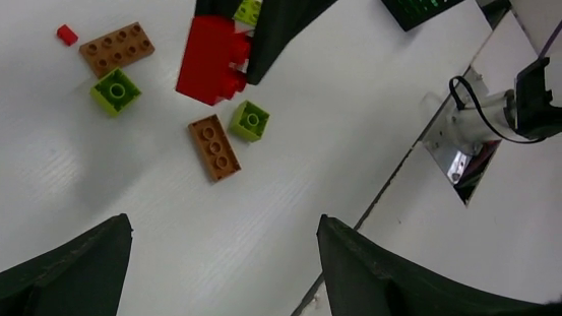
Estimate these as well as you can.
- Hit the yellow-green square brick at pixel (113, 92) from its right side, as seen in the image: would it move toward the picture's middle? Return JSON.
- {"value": "no"}
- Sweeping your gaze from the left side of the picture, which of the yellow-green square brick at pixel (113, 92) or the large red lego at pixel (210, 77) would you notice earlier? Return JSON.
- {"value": "the yellow-green square brick"}
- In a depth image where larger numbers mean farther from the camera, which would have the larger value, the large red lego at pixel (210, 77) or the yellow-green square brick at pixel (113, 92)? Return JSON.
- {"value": "the yellow-green square brick"}
